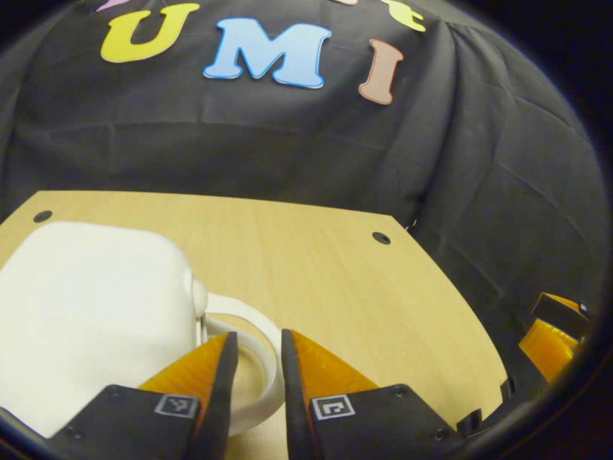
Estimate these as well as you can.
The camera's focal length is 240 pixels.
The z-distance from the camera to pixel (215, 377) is 8 cm.
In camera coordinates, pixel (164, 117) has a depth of 56 cm.
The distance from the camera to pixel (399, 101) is 68 cm.
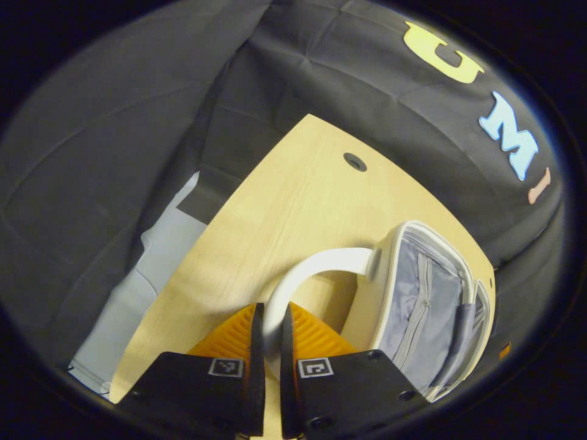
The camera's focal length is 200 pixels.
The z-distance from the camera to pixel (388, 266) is 17 cm.
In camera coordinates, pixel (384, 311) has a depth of 13 cm.
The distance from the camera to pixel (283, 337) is 9 cm.
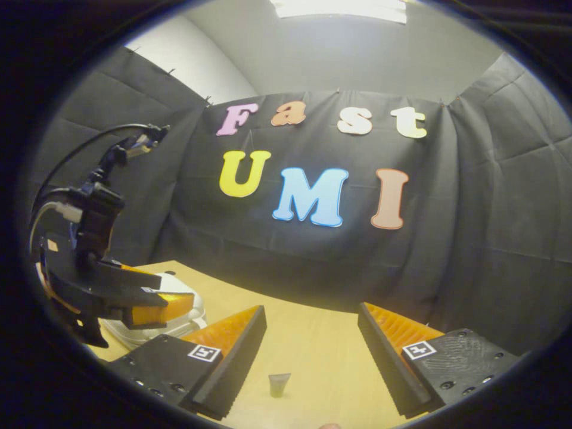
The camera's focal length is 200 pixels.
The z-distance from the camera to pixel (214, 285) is 76 cm.
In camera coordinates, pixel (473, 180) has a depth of 50 cm.
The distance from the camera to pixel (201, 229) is 106 cm.
